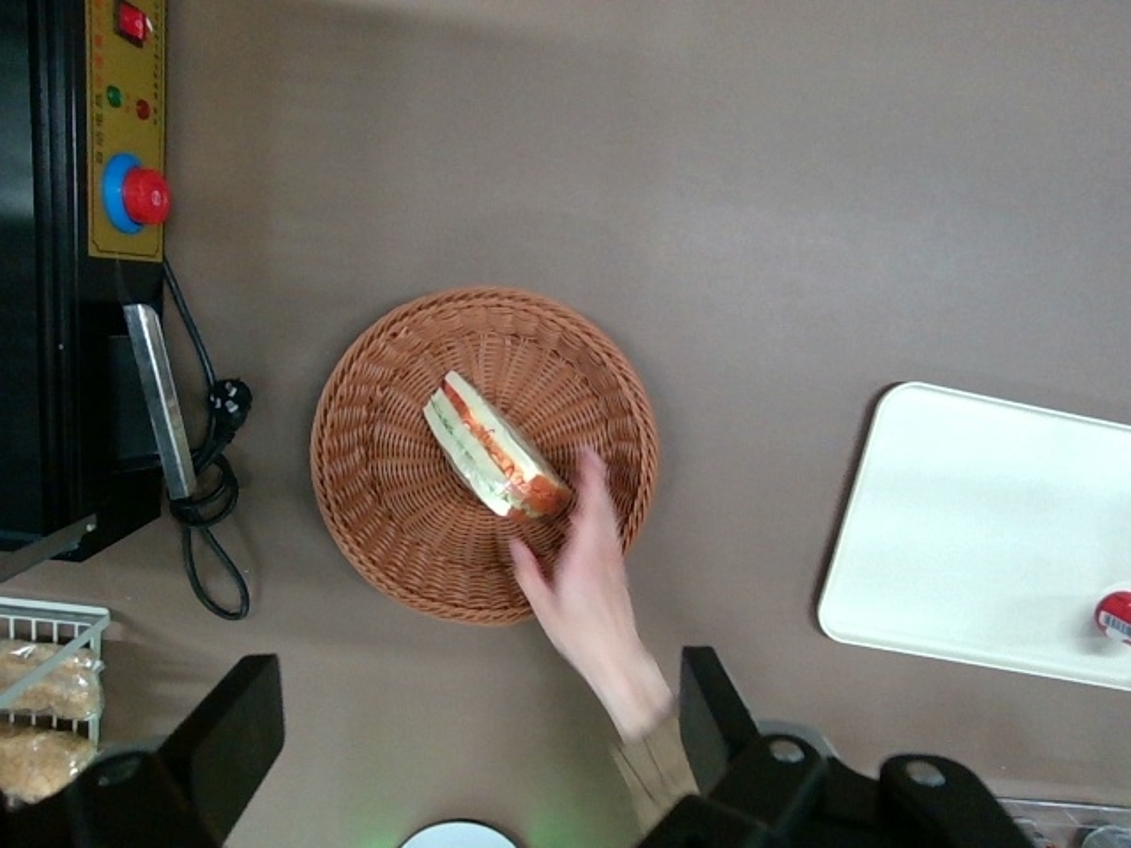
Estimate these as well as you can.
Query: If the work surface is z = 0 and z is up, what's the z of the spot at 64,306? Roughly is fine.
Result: Relative to the work surface, the height of the spot at 64,306 is 13cm.
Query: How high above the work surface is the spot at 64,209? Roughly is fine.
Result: Relative to the work surface, the height of the spot at 64,209 is 13cm.
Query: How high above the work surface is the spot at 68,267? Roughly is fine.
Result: Relative to the work surface, the height of the spot at 68,267 is 13cm.
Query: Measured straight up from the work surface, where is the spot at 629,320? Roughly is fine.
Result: The spot at 629,320 is 0cm above the work surface.
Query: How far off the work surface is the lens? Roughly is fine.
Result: The lens's height over the work surface is 62cm.
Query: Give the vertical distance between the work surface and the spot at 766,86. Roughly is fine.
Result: Measured up from the work surface, the spot at 766,86 is at 0cm.
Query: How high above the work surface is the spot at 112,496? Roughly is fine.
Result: Relative to the work surface, the height of the spot at 112,496 is 8cm.
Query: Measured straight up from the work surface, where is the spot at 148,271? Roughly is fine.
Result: The spot at 148,271 is 3cm above the work surface.
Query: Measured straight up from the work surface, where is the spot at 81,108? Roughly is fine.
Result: Relative to the work surface, the height of the spot at 81,108 is 12cm.
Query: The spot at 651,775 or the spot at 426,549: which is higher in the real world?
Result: Of the spot at 651,775 and the spot at 426,549, the spot at 651,775 is higher.
